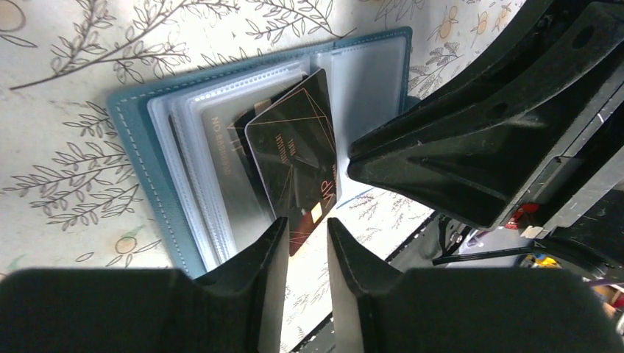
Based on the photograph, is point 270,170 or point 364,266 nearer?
point 364,266

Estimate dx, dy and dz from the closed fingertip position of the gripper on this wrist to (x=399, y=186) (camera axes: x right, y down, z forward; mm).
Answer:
(49, -15, 22)

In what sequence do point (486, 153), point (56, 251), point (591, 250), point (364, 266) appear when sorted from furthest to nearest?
1. point (591, 250)
2. point (486, 153)
3. point (56, 251)
4. point (364, 266)

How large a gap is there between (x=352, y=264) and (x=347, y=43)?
116 millimetres

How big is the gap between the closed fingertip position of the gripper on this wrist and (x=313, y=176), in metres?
0.027

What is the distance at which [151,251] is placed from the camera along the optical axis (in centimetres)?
14.3

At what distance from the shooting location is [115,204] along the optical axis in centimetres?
12.4

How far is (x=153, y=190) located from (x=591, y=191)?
0.179m

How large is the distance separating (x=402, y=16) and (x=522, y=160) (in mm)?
102

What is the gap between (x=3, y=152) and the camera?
0.097 meters

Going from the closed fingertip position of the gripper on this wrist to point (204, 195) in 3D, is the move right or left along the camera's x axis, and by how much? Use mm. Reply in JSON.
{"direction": "left", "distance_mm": 44}

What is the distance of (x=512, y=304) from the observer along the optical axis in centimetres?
3.2

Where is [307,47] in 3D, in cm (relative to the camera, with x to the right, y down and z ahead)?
(-0.3, -6.1, 14.5)

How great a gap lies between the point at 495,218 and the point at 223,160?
0.130 metres

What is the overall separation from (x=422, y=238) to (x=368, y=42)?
0.735 ft

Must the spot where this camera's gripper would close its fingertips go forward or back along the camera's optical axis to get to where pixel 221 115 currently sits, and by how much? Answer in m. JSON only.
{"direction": "back", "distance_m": 0.029}

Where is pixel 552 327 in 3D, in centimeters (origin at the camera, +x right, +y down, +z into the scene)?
(2.3, 1.4, 3.0)

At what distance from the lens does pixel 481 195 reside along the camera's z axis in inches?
6.29

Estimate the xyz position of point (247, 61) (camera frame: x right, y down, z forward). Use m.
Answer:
(-0.027, -0.049, 0.130)

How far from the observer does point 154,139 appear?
0.114 meters

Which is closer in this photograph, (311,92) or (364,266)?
(364,266)

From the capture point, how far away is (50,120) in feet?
0.330

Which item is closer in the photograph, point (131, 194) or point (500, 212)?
point (131, 194)

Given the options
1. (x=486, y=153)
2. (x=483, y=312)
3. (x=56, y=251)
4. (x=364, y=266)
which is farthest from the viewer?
(x=486, y=153)

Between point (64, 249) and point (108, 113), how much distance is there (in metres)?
0.056

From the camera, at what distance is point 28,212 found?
107 millimetres

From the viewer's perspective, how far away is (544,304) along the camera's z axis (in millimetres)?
32
